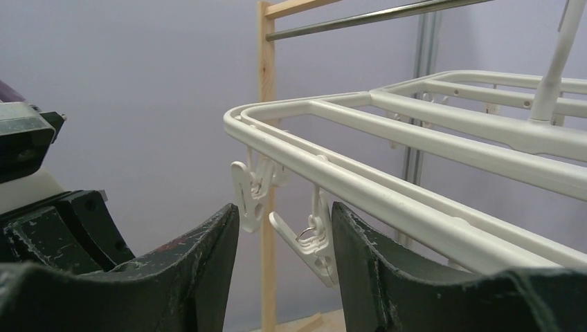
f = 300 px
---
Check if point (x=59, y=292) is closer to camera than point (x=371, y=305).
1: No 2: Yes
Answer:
2
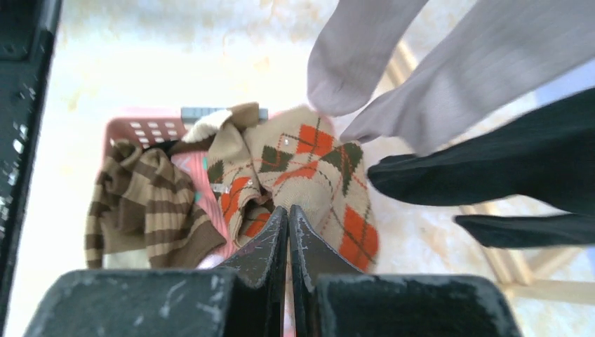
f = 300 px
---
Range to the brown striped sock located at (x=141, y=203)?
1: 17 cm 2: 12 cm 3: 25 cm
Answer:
3
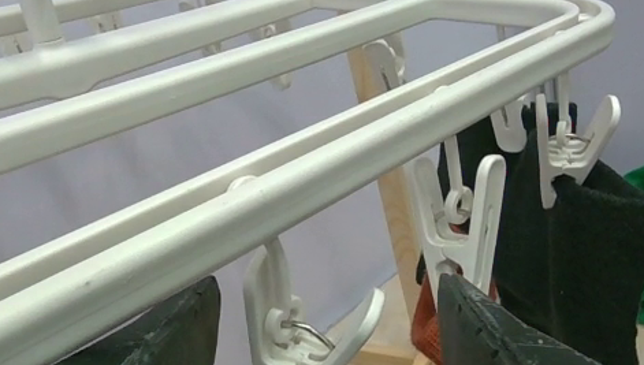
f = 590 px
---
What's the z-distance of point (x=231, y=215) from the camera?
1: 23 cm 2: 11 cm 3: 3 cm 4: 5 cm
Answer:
2
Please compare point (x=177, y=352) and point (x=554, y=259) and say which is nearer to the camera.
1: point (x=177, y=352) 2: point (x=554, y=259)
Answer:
1
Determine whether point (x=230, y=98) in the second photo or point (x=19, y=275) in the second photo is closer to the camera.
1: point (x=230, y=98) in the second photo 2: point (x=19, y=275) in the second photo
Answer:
2
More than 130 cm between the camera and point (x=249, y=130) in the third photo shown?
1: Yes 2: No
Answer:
2
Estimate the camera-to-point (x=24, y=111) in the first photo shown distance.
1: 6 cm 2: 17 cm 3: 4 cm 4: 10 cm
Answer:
2
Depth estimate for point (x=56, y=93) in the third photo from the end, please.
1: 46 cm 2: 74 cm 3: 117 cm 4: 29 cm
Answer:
1
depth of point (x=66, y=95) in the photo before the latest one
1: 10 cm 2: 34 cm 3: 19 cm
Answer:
2
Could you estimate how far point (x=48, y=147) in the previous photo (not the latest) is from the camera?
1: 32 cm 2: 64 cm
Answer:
1
